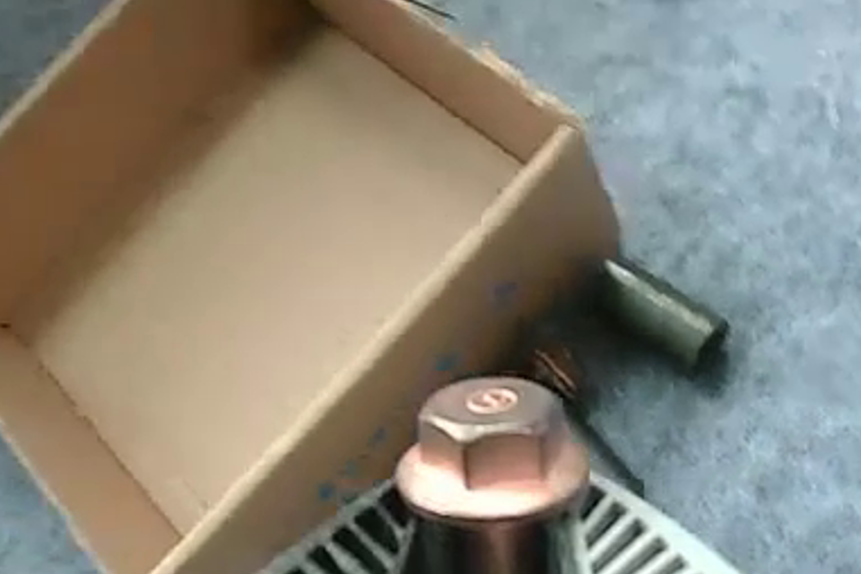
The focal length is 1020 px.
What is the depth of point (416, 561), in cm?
11.5
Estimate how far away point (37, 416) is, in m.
0.291
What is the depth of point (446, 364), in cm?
25.9
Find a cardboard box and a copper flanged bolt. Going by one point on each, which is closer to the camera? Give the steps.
Cardboard box: at (270, 211), depth ≈ 33.0 cm
Copper flanged bolt: at (496, 468), depth ≈ 11.7 cm
Depths: 11.7 < 33.0
Closer: copper flanged bolt
